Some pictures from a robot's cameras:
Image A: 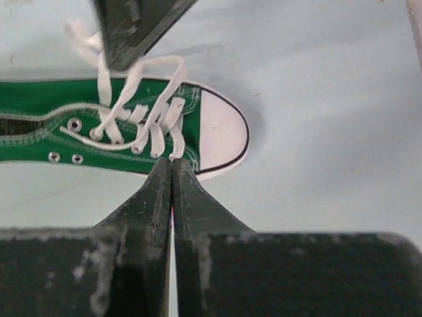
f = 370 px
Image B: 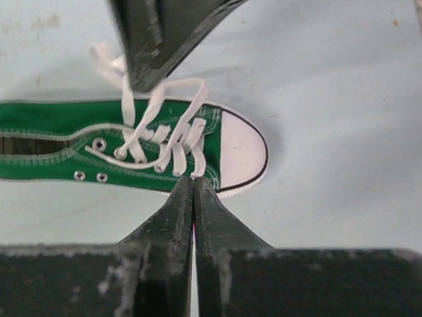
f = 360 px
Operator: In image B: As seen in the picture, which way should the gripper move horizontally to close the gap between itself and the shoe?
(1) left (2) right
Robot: (1) left
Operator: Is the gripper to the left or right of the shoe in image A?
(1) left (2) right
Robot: (2) right
